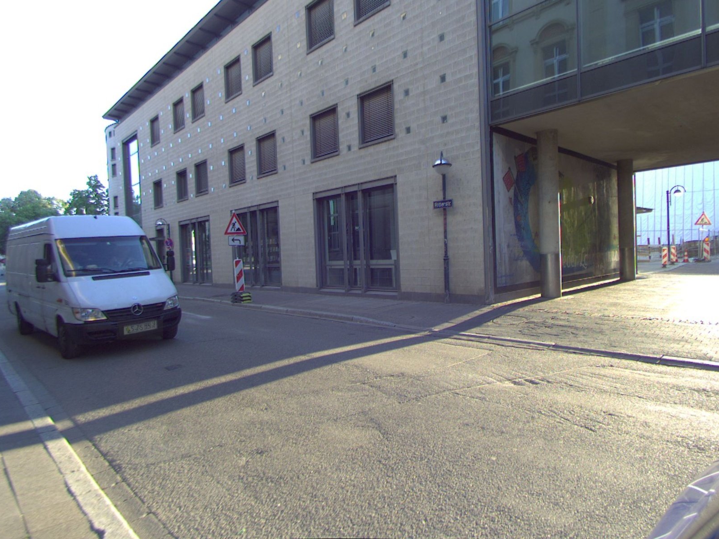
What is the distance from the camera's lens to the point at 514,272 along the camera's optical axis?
1155cm

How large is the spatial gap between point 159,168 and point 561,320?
24.0 m

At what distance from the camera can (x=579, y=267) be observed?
1460 centimetres

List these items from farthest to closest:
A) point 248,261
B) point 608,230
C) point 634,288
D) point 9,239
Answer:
point 248,261 → point 608,230 → point 634,288 → point 9,239

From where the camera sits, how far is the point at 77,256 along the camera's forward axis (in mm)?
8505

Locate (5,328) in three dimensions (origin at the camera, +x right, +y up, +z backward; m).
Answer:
(-9.46, -1.51, -11.62)

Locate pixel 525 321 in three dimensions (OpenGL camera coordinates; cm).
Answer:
(322, -98, -882)

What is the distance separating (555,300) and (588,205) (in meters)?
5.97

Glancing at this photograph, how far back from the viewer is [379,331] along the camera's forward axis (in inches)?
348

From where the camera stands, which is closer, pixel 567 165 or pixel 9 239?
pixel 9 239

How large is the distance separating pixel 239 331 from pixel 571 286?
10.3 metres

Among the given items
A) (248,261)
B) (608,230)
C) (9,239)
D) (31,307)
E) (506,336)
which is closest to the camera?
(506,336)

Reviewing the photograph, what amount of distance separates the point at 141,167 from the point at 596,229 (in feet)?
84.1

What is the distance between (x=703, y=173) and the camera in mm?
69266

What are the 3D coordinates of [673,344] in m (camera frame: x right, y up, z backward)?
(4.50, -1.03, -6.56)

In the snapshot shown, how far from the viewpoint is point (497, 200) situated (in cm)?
1090

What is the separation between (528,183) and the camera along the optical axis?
39.9 ft

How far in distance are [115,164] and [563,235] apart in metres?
30.4

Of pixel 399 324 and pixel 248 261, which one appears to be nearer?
pixel 399 324

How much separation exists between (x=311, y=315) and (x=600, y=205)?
1117 centimetres

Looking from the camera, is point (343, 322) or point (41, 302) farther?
point (343, 322)

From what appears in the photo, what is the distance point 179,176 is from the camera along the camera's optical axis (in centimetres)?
2401

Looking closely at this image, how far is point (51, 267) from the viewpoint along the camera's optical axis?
7.97 m
